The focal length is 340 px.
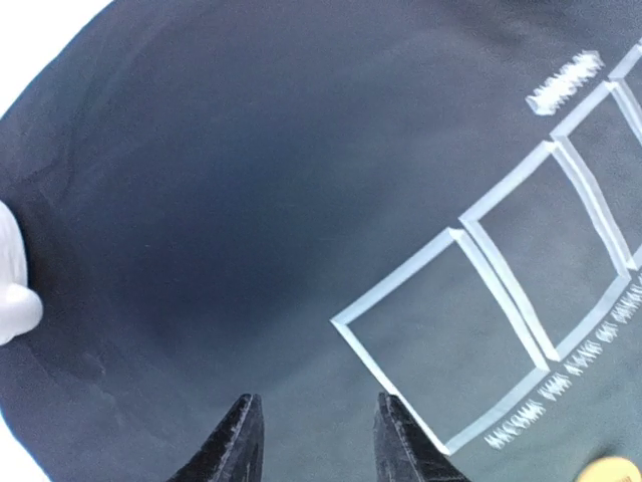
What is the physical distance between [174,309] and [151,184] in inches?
2.52

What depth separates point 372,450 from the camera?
0.491ft

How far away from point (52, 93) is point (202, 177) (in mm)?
136

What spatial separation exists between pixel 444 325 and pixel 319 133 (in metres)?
0.108

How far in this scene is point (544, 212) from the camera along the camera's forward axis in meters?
0.149

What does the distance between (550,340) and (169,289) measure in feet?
0.652

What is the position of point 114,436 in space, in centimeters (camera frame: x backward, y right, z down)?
(-15.6, -12.2, 12.0)

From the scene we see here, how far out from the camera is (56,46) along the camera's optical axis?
0.169 meters

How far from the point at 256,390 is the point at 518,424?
0.468 ft

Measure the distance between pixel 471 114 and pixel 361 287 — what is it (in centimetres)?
10.2

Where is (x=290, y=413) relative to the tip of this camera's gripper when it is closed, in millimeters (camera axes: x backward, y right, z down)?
(-59, -14, 35)

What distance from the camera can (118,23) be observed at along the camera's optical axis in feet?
0.538

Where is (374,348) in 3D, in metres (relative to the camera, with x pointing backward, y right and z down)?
(-0.151, 0.026, 0.052)

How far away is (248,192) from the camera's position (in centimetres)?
15.6

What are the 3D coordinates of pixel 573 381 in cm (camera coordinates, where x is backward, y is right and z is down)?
(-14.5, 14.5, 8.2)

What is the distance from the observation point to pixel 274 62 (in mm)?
157

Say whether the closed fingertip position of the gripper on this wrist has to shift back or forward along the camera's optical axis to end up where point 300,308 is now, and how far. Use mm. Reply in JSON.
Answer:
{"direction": "forward", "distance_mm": 60}

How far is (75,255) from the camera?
160 mm

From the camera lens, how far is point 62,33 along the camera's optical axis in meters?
0.169

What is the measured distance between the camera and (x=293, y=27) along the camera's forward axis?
15.8 centimetres

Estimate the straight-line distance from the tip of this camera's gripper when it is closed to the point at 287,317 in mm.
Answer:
63

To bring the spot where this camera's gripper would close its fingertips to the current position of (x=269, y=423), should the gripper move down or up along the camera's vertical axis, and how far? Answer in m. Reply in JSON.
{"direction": "down", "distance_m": 0.041}
